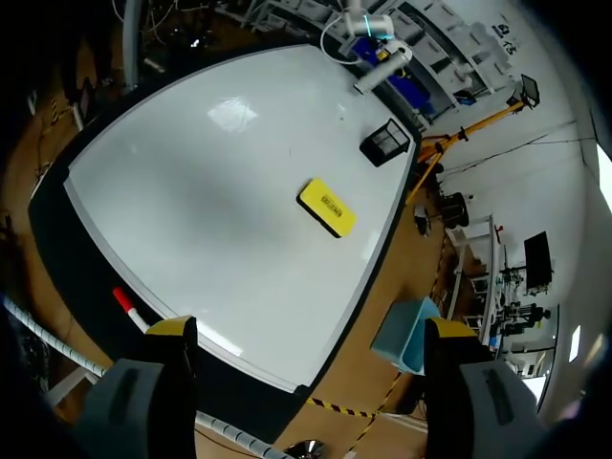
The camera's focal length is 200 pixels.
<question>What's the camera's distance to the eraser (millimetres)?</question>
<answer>343 millimetres.</answer>
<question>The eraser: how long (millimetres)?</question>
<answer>115 millimetres.</answer>
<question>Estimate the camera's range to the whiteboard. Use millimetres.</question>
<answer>283 millimetres.</answer>
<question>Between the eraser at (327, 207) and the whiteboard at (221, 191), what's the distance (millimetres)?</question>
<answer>177 millimetres.</answer>
